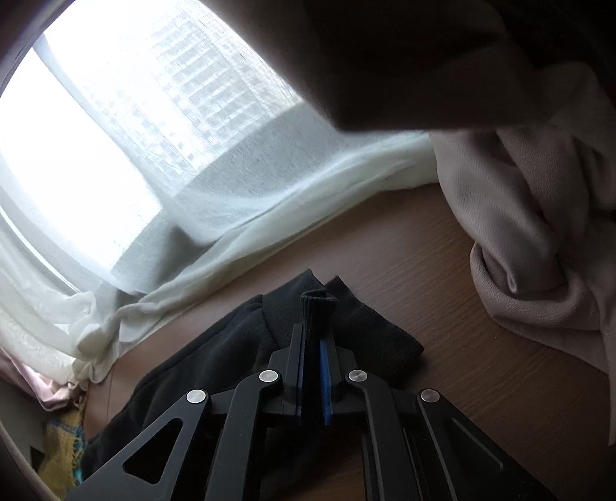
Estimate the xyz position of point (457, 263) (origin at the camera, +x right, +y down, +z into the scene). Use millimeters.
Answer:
(110, 0, 148)

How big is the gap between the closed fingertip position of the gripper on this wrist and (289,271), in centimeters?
11.4

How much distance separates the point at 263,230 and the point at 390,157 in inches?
6.12

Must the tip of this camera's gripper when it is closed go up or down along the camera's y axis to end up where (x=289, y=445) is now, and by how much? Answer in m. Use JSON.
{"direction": "down", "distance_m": 0.072}

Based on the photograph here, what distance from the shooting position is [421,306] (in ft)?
0.476

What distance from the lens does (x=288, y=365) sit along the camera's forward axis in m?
0.085

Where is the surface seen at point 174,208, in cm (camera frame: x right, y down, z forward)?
(-17.9, -7.4, 27.6)

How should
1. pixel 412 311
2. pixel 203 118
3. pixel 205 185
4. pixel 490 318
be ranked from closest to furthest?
pixel 490 318 < pixel 412 311 < pixel 203 118 < pixel 205 185

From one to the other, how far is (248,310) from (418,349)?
13.2 centimetres

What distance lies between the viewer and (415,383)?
0.115 metres

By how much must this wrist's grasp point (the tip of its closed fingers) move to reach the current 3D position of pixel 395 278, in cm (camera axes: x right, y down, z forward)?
(6.6, -2.5, 4.1)

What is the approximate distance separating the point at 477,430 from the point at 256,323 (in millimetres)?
155

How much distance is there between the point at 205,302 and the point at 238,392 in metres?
0.247

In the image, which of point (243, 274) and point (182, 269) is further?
point (182, 269)

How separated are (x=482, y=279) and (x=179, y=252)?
0.375 m

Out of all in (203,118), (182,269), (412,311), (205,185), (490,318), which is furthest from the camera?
(182,269)

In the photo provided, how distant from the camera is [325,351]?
93 millimetres

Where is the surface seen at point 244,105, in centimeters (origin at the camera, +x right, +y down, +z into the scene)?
(-6.2, -15.6, 18.8)

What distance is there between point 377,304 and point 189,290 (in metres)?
0.247

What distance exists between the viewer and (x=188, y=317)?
28.6 cm

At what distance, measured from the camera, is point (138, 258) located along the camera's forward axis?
0.317 metres

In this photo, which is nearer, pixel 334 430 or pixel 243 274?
pixel 334 430

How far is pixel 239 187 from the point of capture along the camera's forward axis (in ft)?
0.803

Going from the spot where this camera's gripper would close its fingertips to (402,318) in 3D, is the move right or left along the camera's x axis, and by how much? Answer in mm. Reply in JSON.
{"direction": "right", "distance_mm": 63}

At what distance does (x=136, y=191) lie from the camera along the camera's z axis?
241 millimetres

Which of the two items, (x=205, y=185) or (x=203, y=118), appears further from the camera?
(x=205, y=185)

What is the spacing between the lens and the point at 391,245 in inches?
7.53
